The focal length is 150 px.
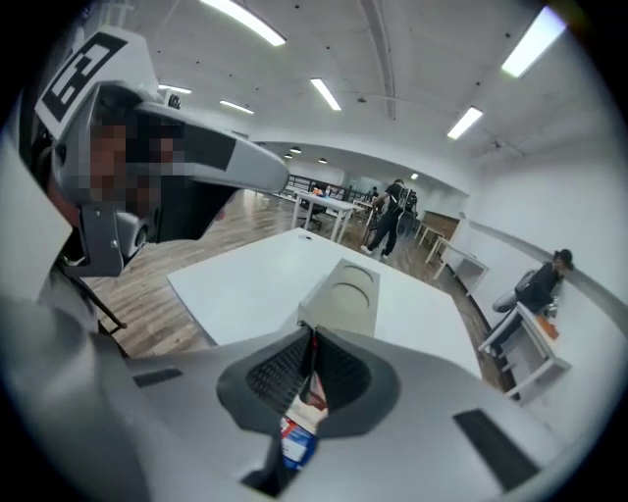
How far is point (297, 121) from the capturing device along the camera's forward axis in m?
3.874

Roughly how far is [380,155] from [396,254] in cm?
274.3

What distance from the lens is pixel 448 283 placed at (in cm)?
241.8

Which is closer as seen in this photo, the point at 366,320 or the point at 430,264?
the point at 366,320

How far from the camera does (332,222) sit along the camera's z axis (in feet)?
12.925

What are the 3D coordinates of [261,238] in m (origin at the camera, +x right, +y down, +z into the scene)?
(-0.831, -0.241, 2.189)

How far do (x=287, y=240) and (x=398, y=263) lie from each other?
268.2cm

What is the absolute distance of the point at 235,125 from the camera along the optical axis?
3.923m

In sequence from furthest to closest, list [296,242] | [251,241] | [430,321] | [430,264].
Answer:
[430,264] → [251,241] → [296,242] → [430,321]

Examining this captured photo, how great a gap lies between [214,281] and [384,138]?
478.0 cm

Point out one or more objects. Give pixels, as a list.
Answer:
- small packet (299, 417)

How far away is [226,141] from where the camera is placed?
0.065 meters

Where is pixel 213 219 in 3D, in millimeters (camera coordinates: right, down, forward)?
(-87, -30, 110)

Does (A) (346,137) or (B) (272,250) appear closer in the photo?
(B) (272,250)

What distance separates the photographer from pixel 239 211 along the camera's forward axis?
3.037 meters

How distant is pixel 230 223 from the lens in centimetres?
239.5

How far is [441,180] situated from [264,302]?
472.1 cm

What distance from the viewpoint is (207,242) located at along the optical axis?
5.617 ft
